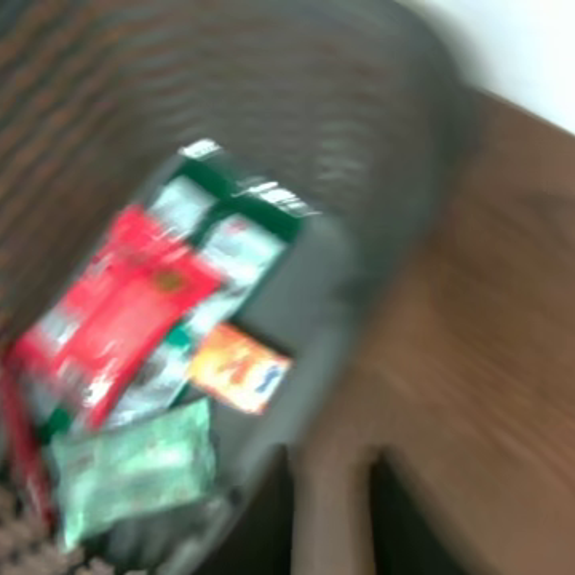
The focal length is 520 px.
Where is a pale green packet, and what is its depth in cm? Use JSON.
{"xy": [136, 470], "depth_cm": 41.8}
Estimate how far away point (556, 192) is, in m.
0.563
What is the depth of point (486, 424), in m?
0.491
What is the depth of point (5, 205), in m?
0.382
